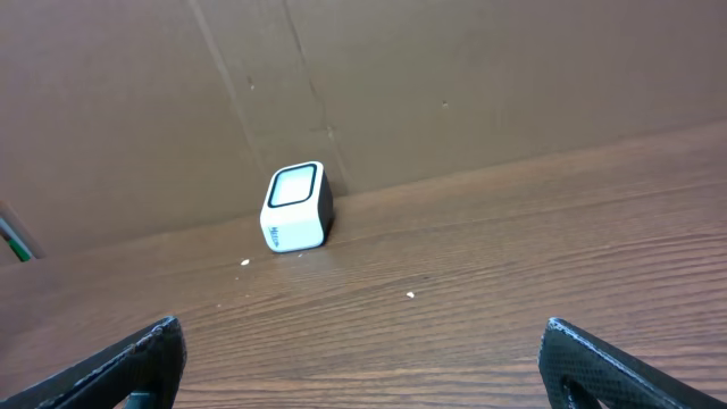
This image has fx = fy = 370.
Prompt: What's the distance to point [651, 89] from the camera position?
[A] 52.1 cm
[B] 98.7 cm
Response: A

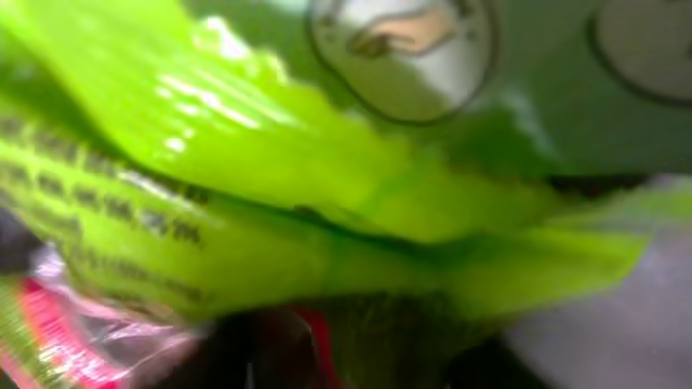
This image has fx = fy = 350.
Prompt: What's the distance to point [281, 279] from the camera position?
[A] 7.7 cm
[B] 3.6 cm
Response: A

